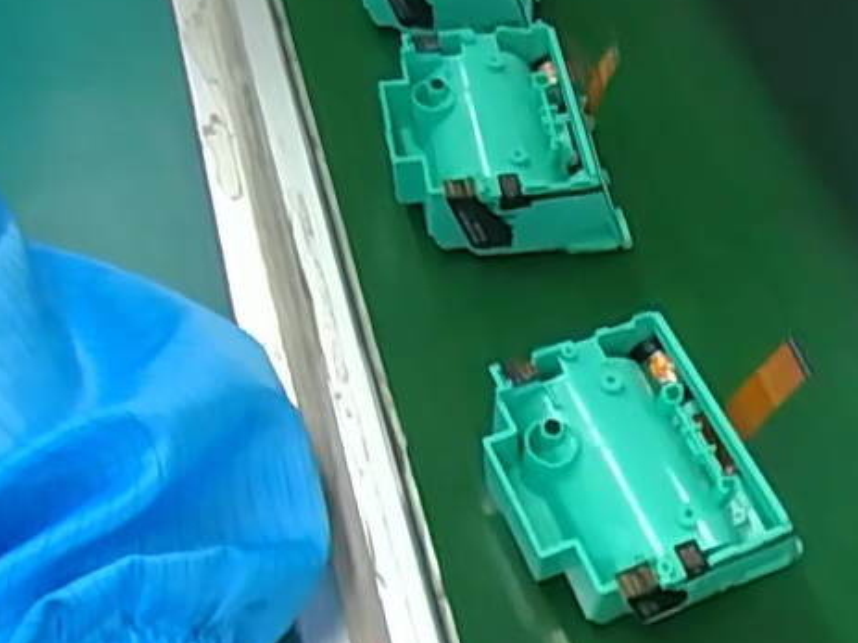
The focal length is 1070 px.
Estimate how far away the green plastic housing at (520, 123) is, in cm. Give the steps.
Edges: (403, 35), (631, 245)
Real size ≈ 10.7 cm
Size in pixels = √((631 − 403)² + (245 − 35)²) = 310 px
Distance = focal length × real size ÷ size in pixels = 1070 × 10.7 ÷ 310 = 36.9 cm
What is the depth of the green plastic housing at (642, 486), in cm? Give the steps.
Edges: (540, 347), (679, 611)
Real size ≈ 8.2 cm
Size in pixels = √((679 − 540)² + (611 − 347)²) = 298 px
Distance = focal length × real size ÷ size in pixels = 1070 × 8.2 ÷ 298 = 29.4 cm
